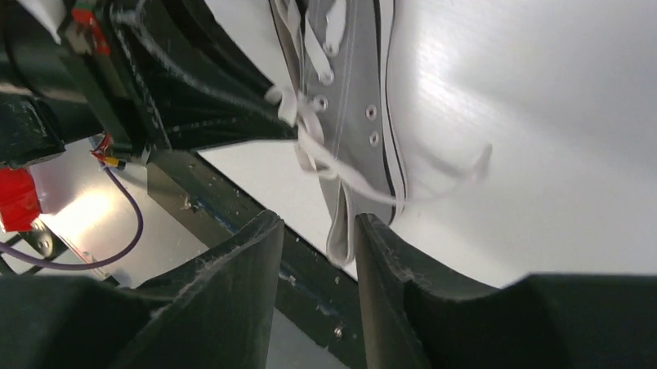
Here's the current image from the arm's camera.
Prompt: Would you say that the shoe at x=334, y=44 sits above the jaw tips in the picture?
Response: yes

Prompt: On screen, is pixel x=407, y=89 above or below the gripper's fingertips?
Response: above

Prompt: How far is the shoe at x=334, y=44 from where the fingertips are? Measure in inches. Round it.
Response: 4

